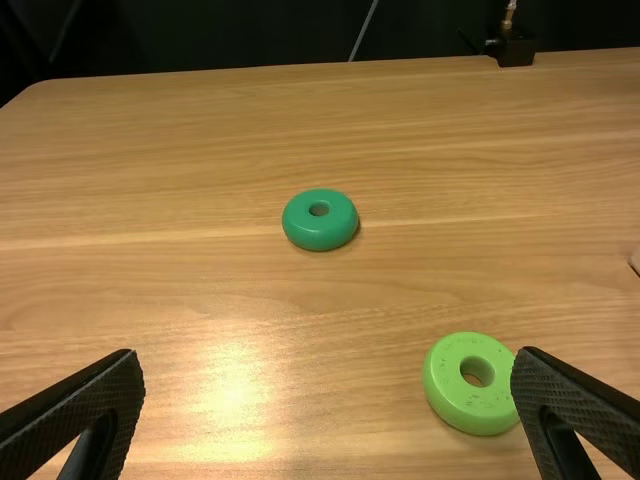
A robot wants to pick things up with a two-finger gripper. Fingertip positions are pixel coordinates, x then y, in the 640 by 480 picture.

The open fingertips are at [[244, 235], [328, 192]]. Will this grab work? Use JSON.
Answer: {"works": false, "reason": "slips"}

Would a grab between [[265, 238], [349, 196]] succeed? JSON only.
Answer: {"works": true}

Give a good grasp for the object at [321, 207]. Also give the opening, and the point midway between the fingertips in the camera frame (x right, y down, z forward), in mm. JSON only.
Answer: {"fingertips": [[270, 227], [370, 221]], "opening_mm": 78, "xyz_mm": [-2, -10, 306]}

